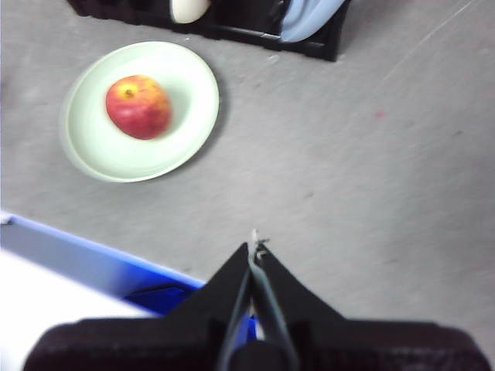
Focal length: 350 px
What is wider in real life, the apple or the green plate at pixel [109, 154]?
The green plate.
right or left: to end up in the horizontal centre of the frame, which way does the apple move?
Right.
